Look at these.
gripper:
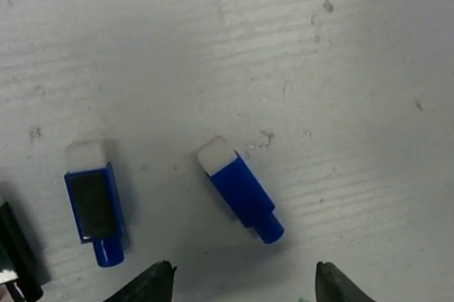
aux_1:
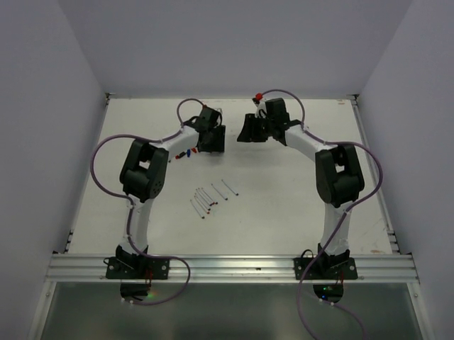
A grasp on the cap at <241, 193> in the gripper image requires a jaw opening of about 13 mm.
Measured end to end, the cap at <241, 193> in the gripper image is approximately 41 mm.
